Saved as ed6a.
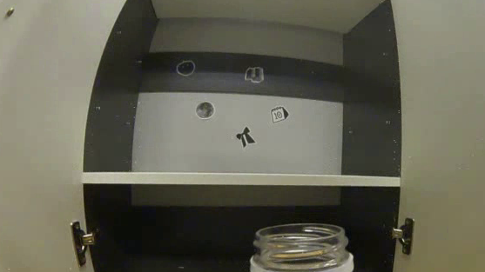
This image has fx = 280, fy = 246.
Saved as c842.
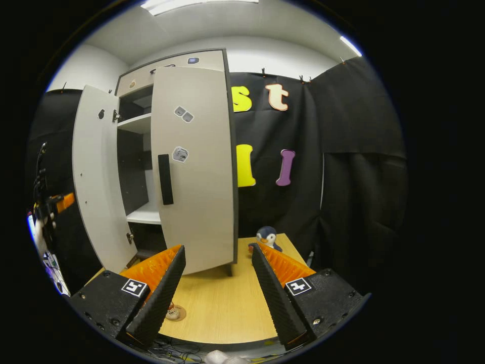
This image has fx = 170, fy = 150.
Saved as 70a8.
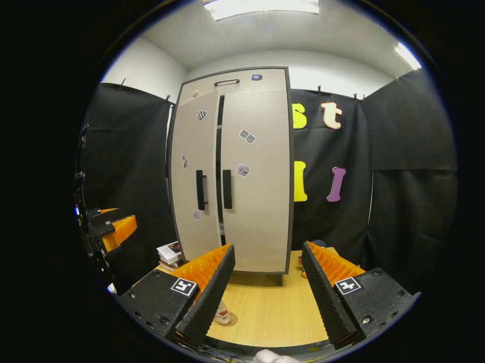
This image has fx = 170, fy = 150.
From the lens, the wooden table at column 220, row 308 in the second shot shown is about 43.2 centimetres away.
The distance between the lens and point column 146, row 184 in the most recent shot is 112.2 centimetres.
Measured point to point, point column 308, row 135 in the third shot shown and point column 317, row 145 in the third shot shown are 11.2 centimetres apart.
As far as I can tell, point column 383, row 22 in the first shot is 46.8 centimetres from the camera.
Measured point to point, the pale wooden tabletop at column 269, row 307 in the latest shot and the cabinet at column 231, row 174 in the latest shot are 59.5 centimetres apart.
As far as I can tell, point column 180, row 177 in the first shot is 32.2 centimetres from the camera.
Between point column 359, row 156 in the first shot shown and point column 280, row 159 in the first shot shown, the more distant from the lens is point column 280, row 159 in the first shot shown.
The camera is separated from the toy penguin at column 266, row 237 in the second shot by 72.3 centimetres.
